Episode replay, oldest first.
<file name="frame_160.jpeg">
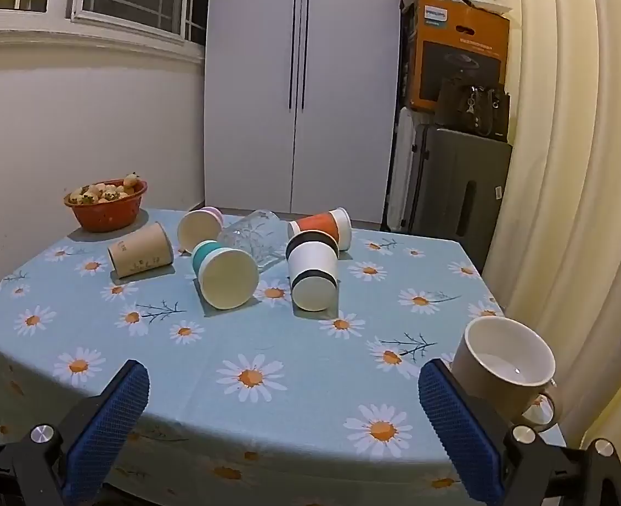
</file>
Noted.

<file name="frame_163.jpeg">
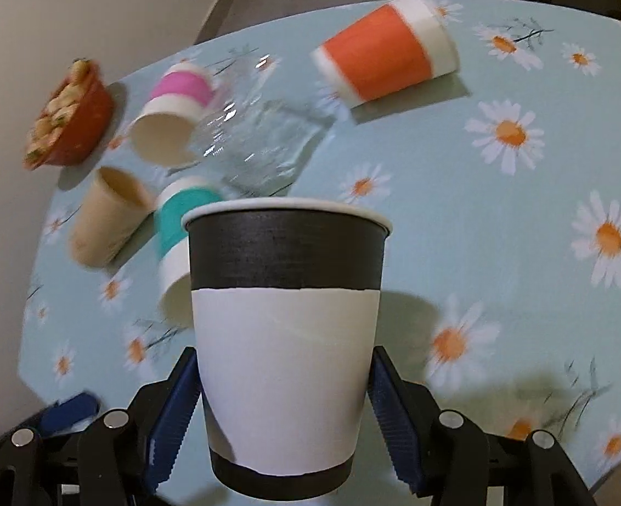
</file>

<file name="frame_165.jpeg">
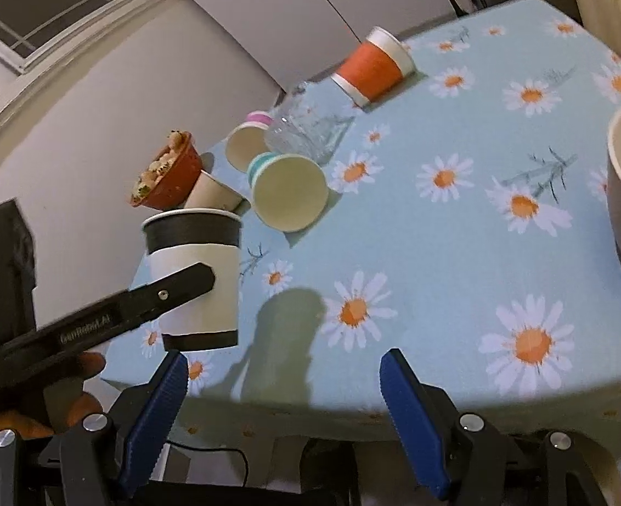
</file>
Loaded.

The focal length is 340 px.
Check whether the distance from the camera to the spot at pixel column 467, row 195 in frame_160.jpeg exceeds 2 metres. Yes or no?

No.

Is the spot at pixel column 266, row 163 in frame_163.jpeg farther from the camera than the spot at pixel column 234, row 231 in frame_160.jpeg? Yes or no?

No.

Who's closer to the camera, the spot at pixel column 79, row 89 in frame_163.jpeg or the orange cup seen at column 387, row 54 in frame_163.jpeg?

The orange cup seen at column 387, row 54 in frame_163.jpeg.

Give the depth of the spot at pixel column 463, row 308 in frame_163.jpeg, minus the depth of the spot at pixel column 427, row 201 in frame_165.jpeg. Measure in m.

-0.08 metres.

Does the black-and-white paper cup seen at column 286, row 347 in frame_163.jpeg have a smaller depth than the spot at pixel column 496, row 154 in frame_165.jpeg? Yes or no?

Yes.

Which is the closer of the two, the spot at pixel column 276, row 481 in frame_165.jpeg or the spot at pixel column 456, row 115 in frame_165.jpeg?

The spot at pixel column 456, row 115 in frame_165.jpeg.

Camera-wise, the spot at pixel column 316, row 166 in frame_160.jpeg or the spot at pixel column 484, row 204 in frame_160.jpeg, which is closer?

The spot at pixel column 484, row 204 in frame_160.jpeg.

